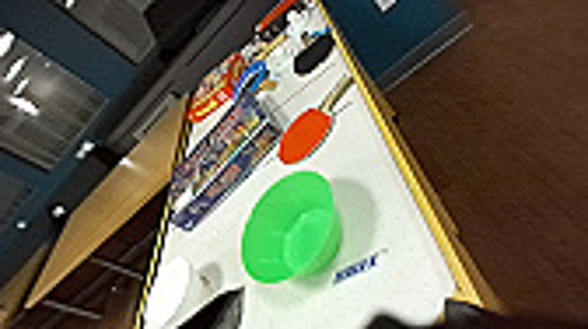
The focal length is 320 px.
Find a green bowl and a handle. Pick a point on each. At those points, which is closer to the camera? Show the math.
Green bowl: pixel (292, 239), depth ≈ 58.6 cm
Handle: pixel (344, 82), depth ≈ 72.6 cm
Depths: 58.6 < 72.6
Closer: green bowl
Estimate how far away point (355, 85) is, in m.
0.730
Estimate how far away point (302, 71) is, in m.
0.940
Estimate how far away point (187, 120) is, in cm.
168.0
